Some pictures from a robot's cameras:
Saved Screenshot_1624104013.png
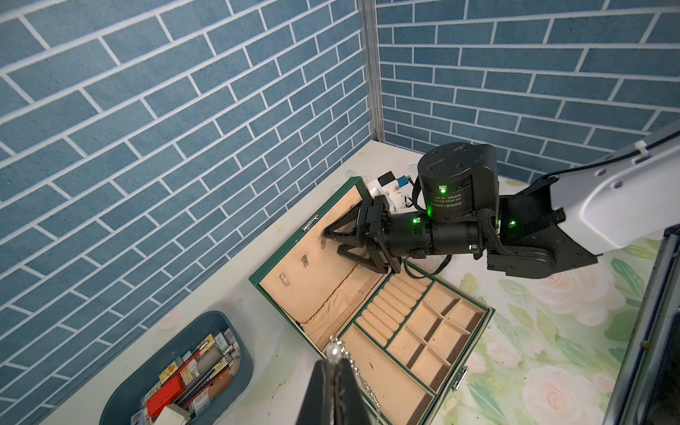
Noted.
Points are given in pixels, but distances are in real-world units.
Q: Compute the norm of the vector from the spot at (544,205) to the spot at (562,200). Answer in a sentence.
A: That's roughly 1.8 centimeters.
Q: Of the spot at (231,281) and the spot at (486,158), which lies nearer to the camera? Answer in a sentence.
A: The spot at (486,158) is nearer.
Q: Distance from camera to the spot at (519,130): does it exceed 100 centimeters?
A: no
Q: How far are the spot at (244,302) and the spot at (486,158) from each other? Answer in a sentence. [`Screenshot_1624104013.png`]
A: The distance is about 53.3 centimeters.
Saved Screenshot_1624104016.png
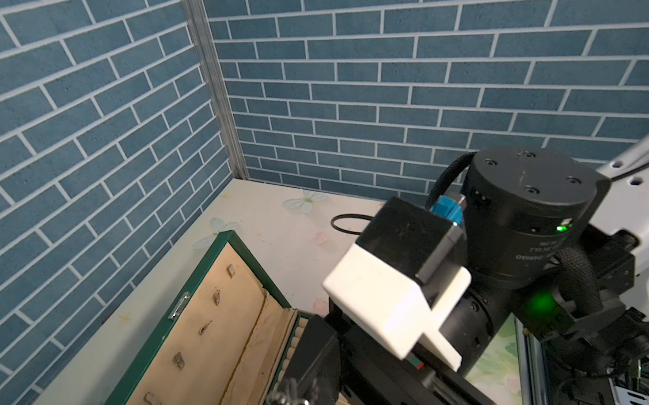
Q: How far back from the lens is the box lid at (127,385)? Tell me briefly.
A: About 26.0 centimeters from the camera.
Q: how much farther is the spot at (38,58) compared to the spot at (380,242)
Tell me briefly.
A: 28.5 centimeters farther.
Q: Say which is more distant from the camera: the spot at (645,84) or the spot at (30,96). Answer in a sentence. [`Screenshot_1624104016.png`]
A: The spot at (645,84) sits farther back.
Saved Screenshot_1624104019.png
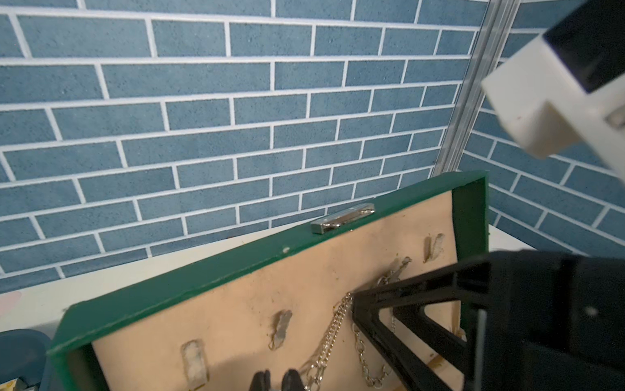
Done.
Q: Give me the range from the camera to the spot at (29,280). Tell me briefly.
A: 32.1 centimeters.
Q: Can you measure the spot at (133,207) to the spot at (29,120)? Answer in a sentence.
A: It's about 14.5 centimeters.
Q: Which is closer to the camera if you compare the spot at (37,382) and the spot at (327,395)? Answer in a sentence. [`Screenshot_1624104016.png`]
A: The spot at (327,395) is closest.
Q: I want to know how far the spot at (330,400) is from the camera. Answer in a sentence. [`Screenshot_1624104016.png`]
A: It's roughly 7.8 centimeters from the lens.
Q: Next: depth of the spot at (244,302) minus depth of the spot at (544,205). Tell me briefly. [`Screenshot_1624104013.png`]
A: Estimated 33.3 centimeters.
